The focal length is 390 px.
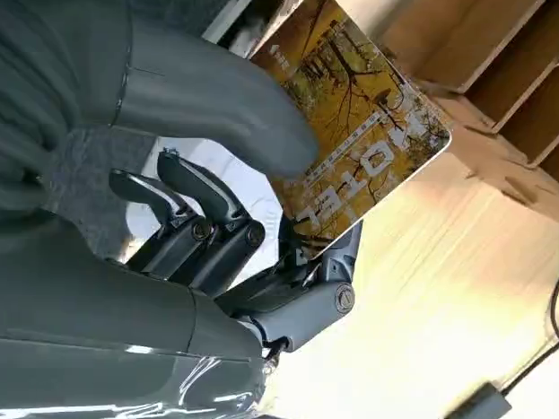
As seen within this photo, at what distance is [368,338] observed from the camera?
0.33 m

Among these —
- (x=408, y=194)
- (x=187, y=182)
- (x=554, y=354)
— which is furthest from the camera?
(x=554, y=354)

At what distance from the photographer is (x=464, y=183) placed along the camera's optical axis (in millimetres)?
292

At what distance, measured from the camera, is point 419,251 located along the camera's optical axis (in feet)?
1.01

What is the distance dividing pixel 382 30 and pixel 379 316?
0.22 meters

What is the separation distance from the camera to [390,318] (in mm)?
331

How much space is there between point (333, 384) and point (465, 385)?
17.1 cm

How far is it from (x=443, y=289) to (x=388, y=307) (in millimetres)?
55

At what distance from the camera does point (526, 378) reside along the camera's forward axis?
0.43 meters

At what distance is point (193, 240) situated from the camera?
15.8 centimetres

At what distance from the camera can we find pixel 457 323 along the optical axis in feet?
1.18

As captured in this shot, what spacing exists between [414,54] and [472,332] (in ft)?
0.94

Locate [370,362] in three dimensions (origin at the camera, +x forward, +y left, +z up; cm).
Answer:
(34.9, -8.4, -14.0)

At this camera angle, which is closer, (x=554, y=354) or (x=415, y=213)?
(x=415, y=213)

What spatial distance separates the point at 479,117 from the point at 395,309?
0.654 ft

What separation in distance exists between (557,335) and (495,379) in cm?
8.5

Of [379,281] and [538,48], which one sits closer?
[538,48]

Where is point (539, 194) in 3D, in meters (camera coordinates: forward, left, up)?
(0.209, -0.150, 0.009)

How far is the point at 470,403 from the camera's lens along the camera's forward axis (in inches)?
16.23

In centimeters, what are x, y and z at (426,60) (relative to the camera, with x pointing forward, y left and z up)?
(22.6, -8.9, 9.0)

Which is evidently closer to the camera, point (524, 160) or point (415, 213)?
point (524, 160)

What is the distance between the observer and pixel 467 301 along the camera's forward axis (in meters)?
0.35

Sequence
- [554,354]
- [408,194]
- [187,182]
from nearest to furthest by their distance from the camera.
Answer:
[187,182] → [408,194] → [554,354]
